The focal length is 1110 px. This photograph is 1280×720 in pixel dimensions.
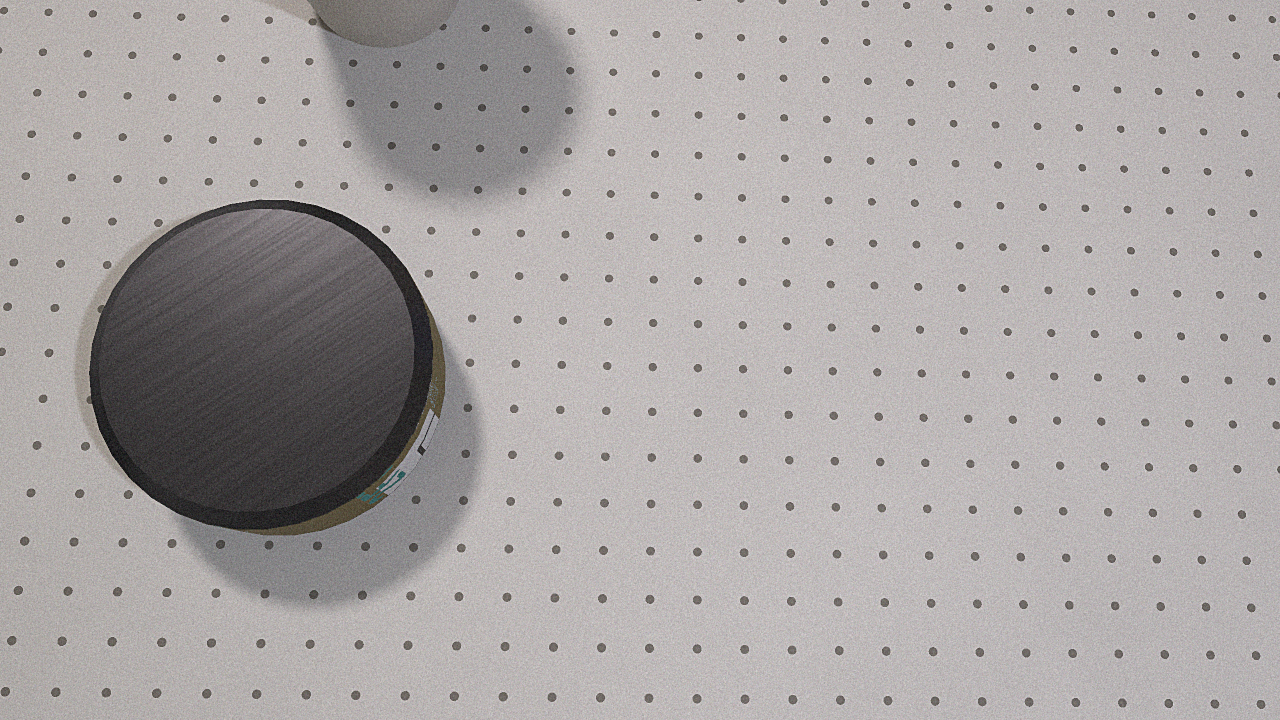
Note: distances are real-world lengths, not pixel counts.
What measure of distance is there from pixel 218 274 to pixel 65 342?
0.064 meters

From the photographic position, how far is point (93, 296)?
0.313 metres

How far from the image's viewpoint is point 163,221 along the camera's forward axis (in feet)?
1.044

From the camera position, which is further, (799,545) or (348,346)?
(799,545)

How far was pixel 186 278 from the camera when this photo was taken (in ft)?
0.917

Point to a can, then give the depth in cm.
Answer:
[267,369], 27.6 cm

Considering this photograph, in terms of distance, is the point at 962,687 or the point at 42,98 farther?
the point at 42,98

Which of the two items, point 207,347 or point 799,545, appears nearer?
point 207,347

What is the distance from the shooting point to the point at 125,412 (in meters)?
0.272

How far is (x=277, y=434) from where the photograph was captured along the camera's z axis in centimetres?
27.2

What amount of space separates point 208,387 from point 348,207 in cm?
7.3

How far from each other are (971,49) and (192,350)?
0.793ft

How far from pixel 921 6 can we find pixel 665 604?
0.649 ft

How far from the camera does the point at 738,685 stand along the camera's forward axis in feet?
0.981

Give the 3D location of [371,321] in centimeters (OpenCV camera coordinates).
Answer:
(-6.7, -1.0, 27.9)

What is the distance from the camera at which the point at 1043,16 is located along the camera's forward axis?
1.135ft

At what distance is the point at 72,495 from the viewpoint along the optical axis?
11.85 inches

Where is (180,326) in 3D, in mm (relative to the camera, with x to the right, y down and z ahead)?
(-114, -8, 277)
